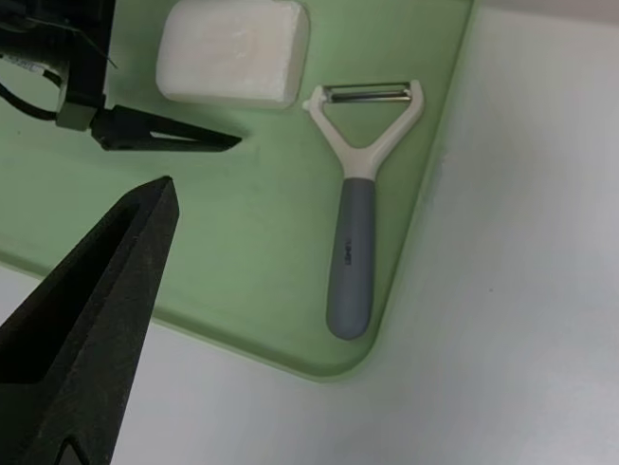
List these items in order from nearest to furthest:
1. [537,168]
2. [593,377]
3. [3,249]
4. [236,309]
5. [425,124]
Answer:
[593,377] < [537,168] < [425,124] < [236,309] < [3,249]

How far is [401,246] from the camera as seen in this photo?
333mm

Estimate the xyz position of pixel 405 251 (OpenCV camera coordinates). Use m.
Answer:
(0.053, 0.011, 0.333)

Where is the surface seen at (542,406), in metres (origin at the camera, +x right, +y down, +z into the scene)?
(0.117, 0.087, 0.300)

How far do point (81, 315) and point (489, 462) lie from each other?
270 mm

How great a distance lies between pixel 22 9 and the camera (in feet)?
0.907

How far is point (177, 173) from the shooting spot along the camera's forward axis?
1.269 ft

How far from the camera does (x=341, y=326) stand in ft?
1.061

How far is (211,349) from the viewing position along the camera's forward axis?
1.197 feet

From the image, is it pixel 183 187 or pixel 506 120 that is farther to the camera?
pixel 183 187

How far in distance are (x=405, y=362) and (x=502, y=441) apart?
0.205ft

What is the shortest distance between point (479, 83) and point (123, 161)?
0.740 feet

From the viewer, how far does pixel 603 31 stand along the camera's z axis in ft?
1.030

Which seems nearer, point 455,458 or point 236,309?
point 455,458

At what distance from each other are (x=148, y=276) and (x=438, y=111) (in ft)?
0.847

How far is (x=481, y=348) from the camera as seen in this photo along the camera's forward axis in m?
0.314

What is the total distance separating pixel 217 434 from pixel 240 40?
22.5 cm

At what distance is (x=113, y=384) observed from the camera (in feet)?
0.313

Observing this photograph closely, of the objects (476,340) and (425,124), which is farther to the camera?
(425,124)

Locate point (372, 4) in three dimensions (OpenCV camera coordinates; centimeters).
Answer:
(3.7, -13.5, 35.9)

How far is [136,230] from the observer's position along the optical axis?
10.6 cm

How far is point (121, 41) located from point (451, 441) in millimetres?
324

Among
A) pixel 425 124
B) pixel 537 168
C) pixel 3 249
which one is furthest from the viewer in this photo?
pixel 3 249
